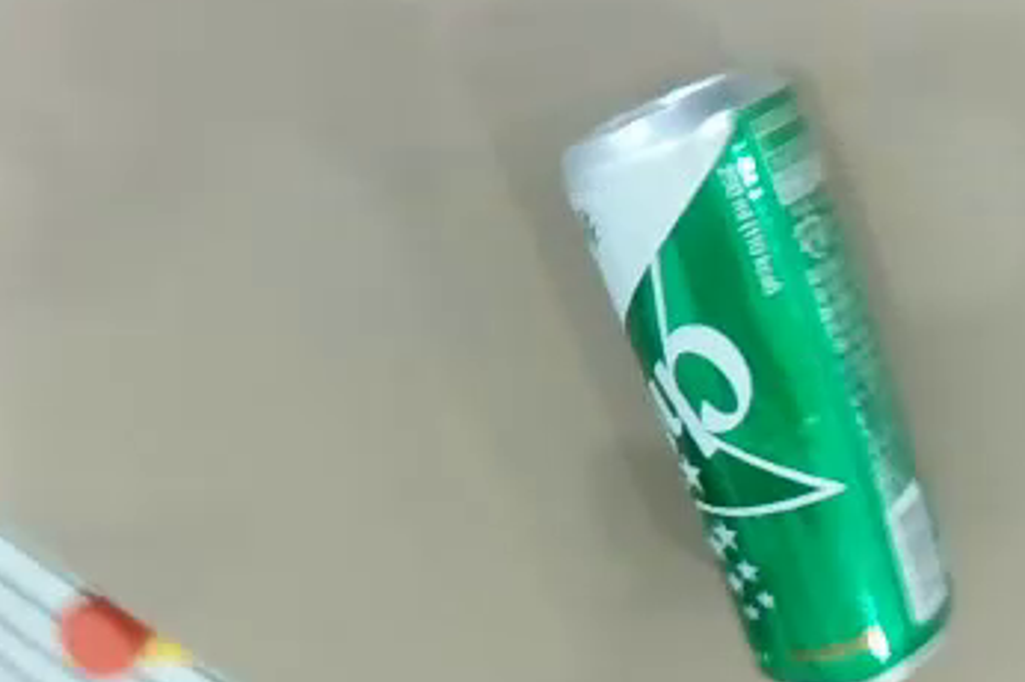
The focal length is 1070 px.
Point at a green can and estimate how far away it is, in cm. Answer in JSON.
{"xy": [697, 191], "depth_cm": 19.1}
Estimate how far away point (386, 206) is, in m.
0.247
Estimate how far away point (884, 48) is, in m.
0.200
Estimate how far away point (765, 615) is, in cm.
22.1
